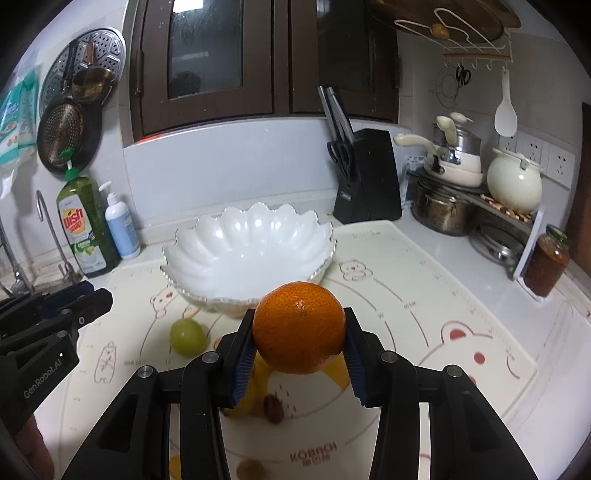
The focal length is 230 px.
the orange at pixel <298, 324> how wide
41 mm.
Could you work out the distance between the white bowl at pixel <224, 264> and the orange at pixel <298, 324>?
340 mm.
